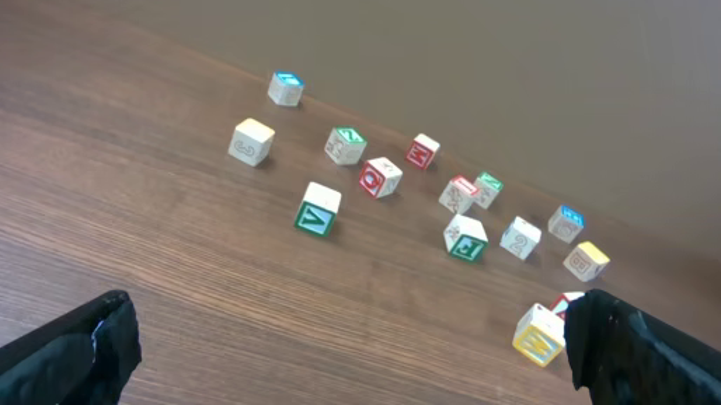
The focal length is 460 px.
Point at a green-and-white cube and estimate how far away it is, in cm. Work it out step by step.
Pixel: (463, 234)
Endpoints: (445, 230), (485, 246)
Size in pixels = √((485 − 445)² + (246 − 230)²) = 43 px
Real size ≈ 4.1 cm
Distance = focal length × real size ÷ size in pixels = 460 × 4.1 ÷ 43 = 43.9 cm
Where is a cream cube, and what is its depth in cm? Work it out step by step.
Pixel: (251, 140)
Endpoints: (241, 161), (260, 123)
Size in pixels = √((260 − 241)² + (161 − 123)²) = 42 px
Real size ≈ 4.0 cm
Distance = focal length × real size ÷ size in pixels = 460 × 4.0 ÷ 42 = 43.8 cm
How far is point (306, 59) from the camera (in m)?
0.606
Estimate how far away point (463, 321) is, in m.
0.372
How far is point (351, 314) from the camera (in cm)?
33.1
